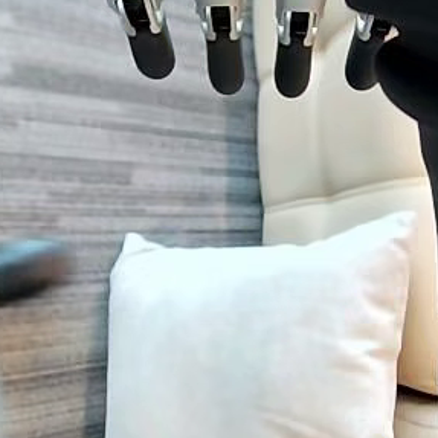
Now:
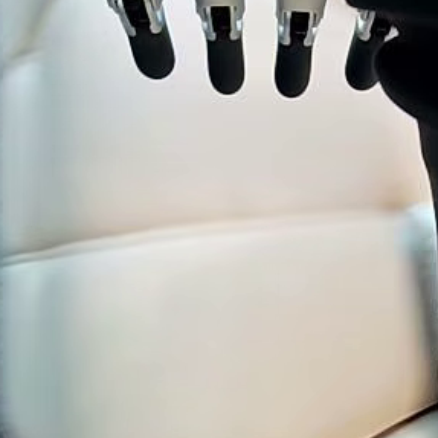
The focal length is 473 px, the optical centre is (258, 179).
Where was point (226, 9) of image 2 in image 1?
on the gripper
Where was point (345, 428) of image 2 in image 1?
out of view
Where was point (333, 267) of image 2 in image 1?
out of view
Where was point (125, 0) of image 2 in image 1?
on the gripper
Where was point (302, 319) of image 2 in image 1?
out of view
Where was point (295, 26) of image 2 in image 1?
on the gripper
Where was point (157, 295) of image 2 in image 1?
out of view
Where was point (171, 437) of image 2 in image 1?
out of view
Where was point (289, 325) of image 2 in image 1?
out of view
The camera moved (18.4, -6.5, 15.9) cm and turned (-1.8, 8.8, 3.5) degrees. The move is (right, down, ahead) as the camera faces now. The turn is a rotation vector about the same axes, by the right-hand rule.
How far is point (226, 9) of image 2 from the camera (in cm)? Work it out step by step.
Same point in image 1: it moves with the camera, so can't triangulate
Depth by eye ≈ 16.0 cm
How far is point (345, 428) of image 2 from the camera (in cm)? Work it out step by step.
Same point in image 1: out of view, so can't triangulate
Depth by eye ≈ 38.5 cm
